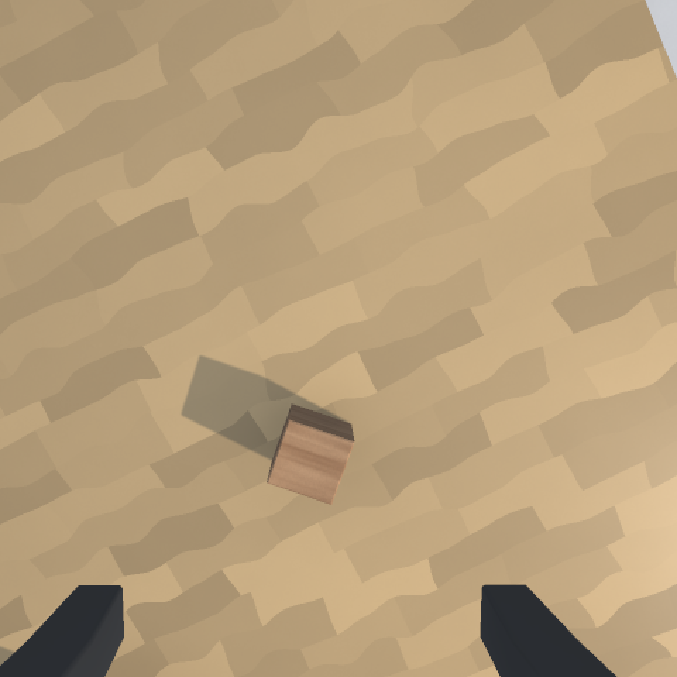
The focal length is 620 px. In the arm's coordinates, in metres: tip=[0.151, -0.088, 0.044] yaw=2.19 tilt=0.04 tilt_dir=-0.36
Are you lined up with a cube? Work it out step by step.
Cube: pixel (310, 454)
Where the gripper would land: (311, 440)
Gap right in the image: about 0.000 m
Gap up in the image: about -0.006 m
Image right, in the arm's axes = (cos(yaw), sin(yaw)) = (cos(2.19), sin(2.19)) = (-0.580, 0.814)
Image up, in the arm's axes = (-sin(yaw), cos(yaw)) = (-0.814, -0.580)
Move = gap right * image right + gap up * image up = 0.000 * (-0.580, 0.814) + (-0.006) * (-0.814, -0.580) = (0.005, 0.003) m
New position = tip + move = (0.151, -0.088) + (0.005, 0.003) = (0.156, -0.085) m
Length of the move = sqrt(0.005^2 + 0.003^2) = 0.006 m
Lined up (within 0.02 m)? 0.006 < 0.02, so yes
